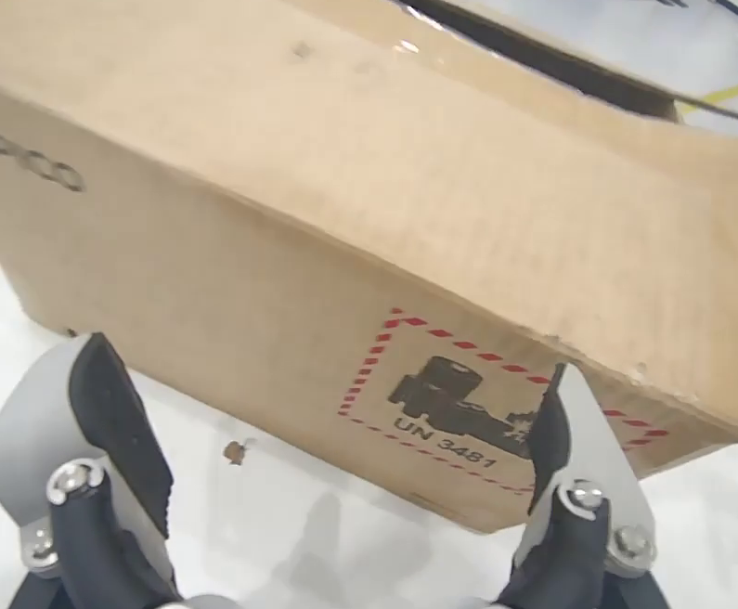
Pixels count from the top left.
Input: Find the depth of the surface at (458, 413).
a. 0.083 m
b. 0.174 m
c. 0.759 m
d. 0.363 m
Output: b
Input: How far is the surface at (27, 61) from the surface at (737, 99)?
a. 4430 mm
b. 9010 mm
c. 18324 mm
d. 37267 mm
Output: a
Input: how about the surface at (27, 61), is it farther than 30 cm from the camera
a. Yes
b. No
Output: b
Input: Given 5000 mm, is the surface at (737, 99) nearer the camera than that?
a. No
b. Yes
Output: b
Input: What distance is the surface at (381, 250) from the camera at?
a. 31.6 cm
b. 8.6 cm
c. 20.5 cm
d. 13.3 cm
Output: d
